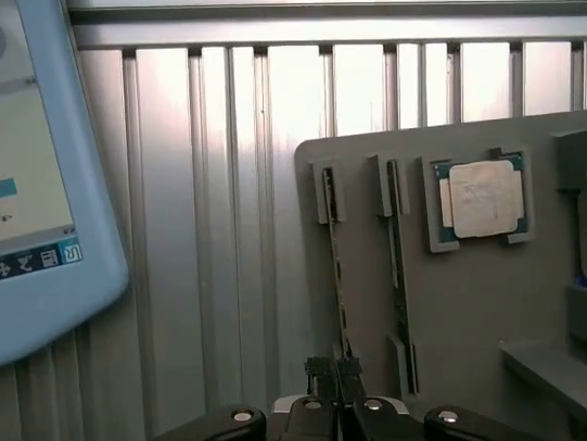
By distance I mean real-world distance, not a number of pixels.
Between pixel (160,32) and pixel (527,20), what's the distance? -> 22.9cm
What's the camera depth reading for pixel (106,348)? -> 27.0cm
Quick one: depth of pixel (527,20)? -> 26.5cm
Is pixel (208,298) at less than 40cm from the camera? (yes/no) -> yes
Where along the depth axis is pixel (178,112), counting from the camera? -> 26.5cm
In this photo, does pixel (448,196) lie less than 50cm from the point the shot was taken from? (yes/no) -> yes
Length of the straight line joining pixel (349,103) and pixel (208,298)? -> 15.0cm
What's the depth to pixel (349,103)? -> 26.5cm
